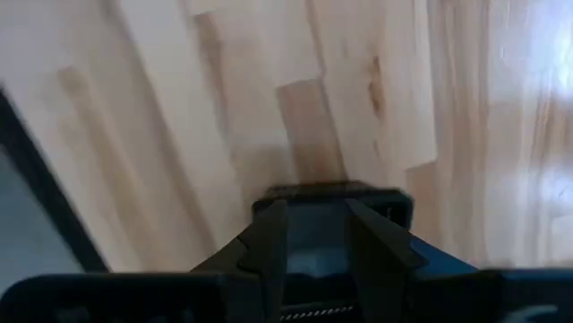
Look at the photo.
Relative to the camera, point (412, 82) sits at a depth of 24.3 cm.
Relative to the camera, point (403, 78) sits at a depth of 24.1 cm.
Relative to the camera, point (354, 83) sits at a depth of 23.6 cm.
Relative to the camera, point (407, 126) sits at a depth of 25.7 cm.
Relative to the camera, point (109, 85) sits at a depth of 20.7 cm.
